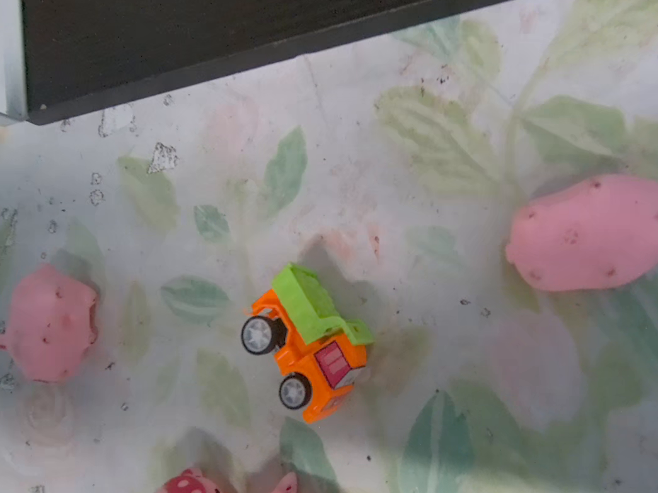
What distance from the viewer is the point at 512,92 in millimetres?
152

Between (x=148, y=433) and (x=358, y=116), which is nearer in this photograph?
(x=358, y=116)

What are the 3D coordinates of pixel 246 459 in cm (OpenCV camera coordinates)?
(-3.4, 8.6, 18.1)

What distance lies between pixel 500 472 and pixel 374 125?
0.131 meters

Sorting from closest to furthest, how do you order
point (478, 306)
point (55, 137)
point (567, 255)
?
point (567, 255)
point (478, 306)
point (55, 137)

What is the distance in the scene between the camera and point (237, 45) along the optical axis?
0.621 feet

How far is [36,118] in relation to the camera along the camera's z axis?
238 millimetres

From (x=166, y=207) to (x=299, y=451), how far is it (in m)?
0.119

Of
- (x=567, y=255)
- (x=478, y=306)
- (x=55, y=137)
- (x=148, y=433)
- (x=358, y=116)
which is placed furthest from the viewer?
(x=55, y=137)

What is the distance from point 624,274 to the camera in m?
0.111

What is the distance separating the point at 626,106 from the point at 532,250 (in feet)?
0.198

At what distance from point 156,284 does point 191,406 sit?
5.5 centimetres

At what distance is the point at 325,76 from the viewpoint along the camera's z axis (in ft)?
0.600

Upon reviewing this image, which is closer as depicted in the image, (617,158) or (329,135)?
(617,158)

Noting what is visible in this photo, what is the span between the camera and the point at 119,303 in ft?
0.709

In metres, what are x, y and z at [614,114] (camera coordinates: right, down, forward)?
(0.097, -0.042, 0.138)

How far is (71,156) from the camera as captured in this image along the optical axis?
0.236m

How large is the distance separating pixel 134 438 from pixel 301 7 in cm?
19.2

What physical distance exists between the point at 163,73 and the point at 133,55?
0.062 ft

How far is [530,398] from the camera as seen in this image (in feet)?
0.455

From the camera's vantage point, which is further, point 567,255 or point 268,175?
point 268,175

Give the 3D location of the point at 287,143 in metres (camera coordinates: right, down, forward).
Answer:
(-0.016, -0.039, 0.187)

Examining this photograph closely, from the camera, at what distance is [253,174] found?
0.192 meters
